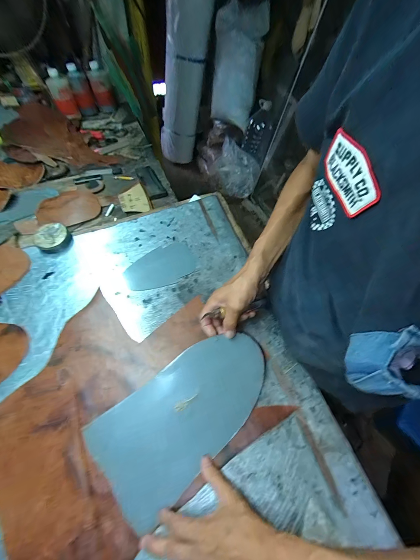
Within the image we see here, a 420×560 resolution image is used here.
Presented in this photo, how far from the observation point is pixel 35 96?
2.701ft

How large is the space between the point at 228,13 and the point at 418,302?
1902 millimetres

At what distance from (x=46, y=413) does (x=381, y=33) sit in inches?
24.35

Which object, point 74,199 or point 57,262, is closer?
point 57,262

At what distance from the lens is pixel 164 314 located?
47.5 centimetres

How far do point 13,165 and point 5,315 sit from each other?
0.56 meters

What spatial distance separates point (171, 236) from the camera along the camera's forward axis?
1.864ft

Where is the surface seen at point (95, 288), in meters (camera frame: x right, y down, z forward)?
(-0.251, 0.019, 0.505)

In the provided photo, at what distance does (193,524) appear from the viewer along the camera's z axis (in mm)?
292

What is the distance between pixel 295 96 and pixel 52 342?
1.68 m

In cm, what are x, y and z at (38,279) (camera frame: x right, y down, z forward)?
(-38.3, -0.1, 51.4)

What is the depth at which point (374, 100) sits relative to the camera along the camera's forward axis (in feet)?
0.62

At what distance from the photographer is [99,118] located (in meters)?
0.91

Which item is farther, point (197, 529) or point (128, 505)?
point (128, 505)

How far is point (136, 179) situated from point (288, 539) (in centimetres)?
81.2

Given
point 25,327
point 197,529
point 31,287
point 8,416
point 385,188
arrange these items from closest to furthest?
1. point 385,188
2. point 197,529
3. point 8,416
4. point 25,327
5. point 31,287

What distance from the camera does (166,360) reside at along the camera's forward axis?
1.402ft

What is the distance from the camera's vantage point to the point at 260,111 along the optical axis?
1538 mm

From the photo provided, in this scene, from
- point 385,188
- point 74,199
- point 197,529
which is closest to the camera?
point 385,188

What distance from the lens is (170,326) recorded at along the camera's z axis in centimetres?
45.9

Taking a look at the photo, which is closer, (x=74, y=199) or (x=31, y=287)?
(x=31, y=287)

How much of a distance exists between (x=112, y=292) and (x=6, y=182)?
1.902 feet

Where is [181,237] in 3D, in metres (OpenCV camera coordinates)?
(-0.070, -0.105, 0.566)
